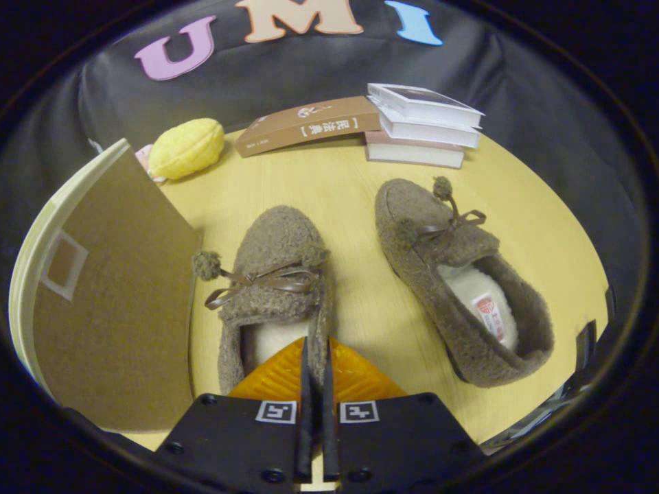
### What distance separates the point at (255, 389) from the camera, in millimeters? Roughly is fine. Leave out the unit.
79

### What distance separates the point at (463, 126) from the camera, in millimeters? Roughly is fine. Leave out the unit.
302

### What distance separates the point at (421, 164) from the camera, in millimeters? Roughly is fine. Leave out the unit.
343

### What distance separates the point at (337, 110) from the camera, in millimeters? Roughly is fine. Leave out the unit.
360

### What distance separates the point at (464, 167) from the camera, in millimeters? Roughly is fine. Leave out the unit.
337

